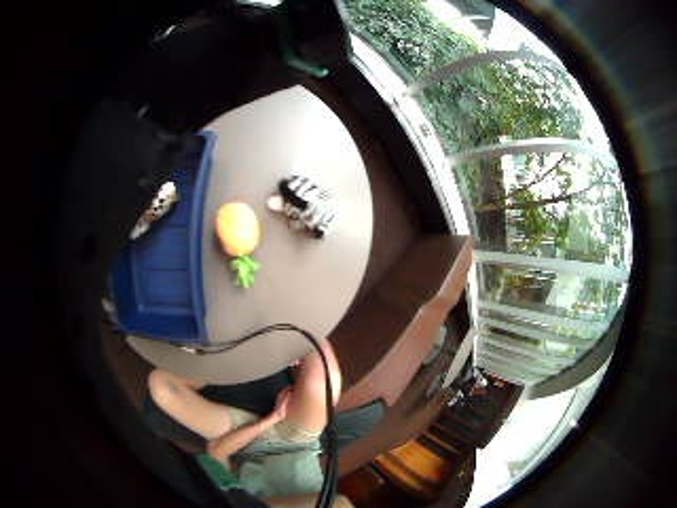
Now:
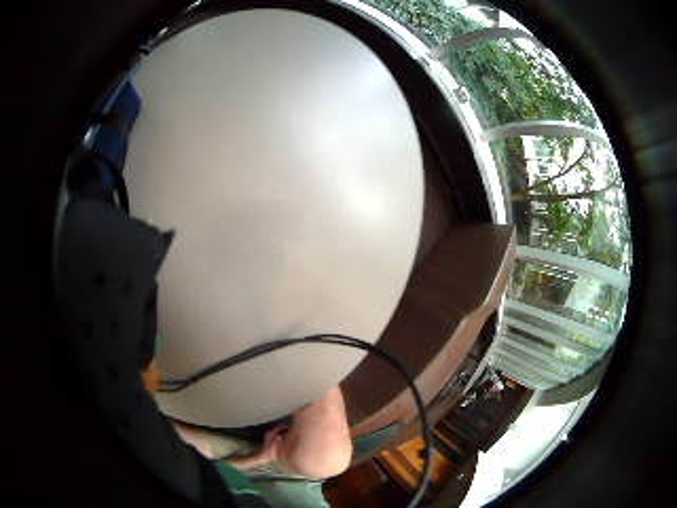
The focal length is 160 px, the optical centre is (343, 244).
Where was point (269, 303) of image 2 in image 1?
[300, 279]
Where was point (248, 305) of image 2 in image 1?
[290, 280]
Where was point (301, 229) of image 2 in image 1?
[314, 246]
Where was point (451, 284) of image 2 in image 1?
[412, 284]
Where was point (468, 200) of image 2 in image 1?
[431, 217]
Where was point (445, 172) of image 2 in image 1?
[411, 195]
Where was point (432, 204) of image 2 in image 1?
[399, 222]
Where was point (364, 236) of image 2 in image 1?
[341, 248]
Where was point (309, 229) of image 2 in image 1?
[318, 246]
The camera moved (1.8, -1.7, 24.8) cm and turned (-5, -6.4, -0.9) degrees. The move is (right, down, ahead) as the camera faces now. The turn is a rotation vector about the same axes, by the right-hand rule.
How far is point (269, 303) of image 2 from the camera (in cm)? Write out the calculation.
Match in image 1: (300, 279)
Lens distortion: too large to triangulate
Depth ≈ 16.9 cm
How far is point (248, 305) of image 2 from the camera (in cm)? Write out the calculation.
Match in image 1: (290, 280)
Lens distortion: too large to triangulate
Depth ≈ 15.9 cm
